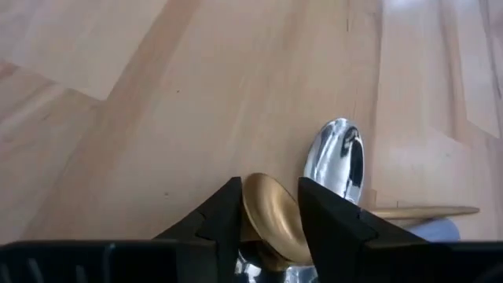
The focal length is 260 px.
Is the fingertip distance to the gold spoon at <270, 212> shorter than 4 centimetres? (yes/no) Yes.
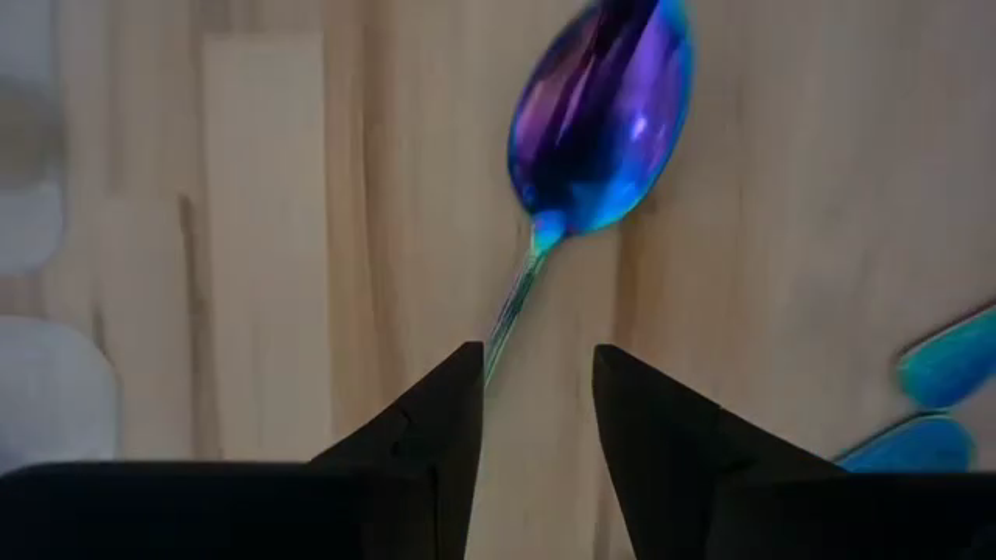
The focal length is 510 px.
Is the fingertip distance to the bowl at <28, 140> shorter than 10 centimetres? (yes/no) No.
